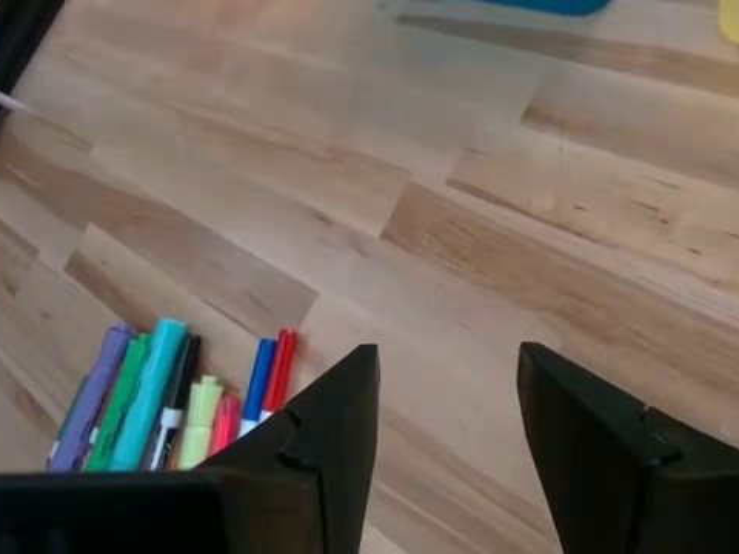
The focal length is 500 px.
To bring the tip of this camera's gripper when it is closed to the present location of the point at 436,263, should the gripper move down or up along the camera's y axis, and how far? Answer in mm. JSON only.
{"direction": "up", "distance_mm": 26}

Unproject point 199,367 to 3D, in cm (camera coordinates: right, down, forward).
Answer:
(-11.0, 5.9, 33.3)

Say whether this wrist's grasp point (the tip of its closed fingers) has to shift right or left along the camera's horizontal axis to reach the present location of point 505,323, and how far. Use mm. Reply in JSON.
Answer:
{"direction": "right", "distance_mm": 52}

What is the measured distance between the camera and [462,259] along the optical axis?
27.1 centimetres

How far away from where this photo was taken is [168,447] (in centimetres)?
32.1

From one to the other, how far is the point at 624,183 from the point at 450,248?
0.10m

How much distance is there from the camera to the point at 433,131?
11.81 inches

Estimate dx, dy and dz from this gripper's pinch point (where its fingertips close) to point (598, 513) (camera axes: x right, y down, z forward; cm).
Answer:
(1.5, 1.5, -3.9)

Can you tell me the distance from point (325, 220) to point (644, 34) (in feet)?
0.68

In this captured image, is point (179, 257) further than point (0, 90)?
No

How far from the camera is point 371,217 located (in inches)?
11.94

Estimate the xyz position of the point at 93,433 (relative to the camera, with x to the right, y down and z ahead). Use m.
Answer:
(-0.186, 0.106, 0.348)

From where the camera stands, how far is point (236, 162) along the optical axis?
367 mm

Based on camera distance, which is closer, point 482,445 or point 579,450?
point 579,450

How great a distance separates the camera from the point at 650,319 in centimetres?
22.2

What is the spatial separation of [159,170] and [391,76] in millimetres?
200

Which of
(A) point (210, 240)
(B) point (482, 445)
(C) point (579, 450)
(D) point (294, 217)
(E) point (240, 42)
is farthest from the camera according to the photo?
(E) point (240, 42)

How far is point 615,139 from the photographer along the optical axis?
25.0 centimetres

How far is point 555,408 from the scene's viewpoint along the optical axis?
0.269 ft

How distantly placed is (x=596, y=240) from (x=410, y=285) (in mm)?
101

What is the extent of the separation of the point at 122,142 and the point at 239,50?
0.424 ft

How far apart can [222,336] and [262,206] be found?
0.295 feet

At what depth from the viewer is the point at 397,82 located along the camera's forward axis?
32.1cm

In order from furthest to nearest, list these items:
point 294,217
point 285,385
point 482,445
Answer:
point 294,217 → point 285,385 → point 482,445

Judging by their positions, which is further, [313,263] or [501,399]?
[313,263]

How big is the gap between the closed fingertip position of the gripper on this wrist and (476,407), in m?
0.15

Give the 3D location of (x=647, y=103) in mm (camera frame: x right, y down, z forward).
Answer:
(143, -89, 247)
